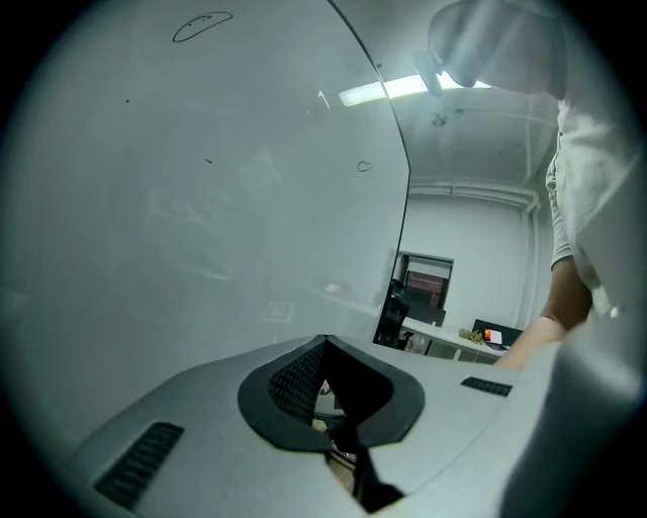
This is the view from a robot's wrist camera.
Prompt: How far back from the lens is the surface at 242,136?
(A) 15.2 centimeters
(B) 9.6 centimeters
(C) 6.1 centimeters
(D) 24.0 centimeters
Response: B

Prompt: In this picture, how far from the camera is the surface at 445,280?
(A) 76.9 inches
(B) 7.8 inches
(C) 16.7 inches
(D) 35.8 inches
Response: A

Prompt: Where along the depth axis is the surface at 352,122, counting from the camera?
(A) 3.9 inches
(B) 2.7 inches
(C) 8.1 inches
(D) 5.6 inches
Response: C

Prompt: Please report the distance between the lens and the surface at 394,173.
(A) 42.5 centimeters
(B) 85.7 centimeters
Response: A

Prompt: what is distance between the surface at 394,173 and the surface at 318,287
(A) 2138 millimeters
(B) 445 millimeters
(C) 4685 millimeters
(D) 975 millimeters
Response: B

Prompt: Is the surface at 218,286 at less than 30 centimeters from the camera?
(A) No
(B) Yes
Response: B

